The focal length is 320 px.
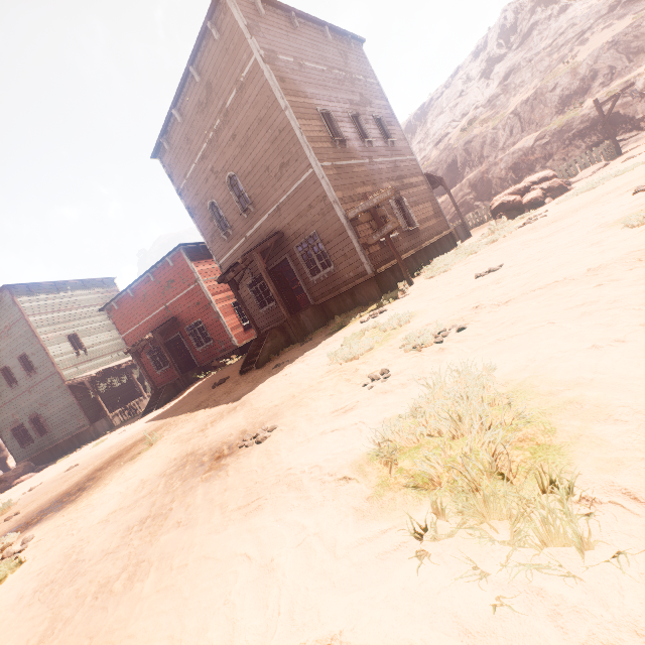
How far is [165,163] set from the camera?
51.8ft

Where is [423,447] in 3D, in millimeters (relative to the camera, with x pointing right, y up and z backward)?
(684, -847, -2178)

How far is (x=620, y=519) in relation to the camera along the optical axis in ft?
3.90

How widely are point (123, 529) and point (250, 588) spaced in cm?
262

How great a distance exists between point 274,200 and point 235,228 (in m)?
2.98

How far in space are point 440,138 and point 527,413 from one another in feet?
151

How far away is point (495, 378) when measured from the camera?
254 centimetres

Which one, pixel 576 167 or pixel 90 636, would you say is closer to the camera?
pixel 90 636

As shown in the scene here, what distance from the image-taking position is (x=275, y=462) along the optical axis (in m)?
3.20

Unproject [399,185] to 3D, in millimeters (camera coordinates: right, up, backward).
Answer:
(3388, 6001, -14172)

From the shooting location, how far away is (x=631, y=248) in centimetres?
383

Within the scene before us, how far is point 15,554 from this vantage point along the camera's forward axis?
450cm

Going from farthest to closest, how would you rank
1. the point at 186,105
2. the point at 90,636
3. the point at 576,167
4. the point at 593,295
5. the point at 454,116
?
1. the point at 454,116
2. the point at 576,167
3. the point at 186,105
4. the point at 593,295
5. the point at 90,636

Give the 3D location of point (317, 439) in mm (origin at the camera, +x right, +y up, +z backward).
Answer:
(-45, -1168, -3209)

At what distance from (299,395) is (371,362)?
1252mm

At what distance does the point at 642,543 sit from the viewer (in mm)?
1078

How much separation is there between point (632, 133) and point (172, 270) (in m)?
25.8

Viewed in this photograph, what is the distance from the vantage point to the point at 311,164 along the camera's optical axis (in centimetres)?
1074

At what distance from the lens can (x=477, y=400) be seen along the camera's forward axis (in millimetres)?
2285

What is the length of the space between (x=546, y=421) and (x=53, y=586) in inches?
177

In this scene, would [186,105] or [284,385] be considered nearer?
[284,385]

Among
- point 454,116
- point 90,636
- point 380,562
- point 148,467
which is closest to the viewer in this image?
point 380,562
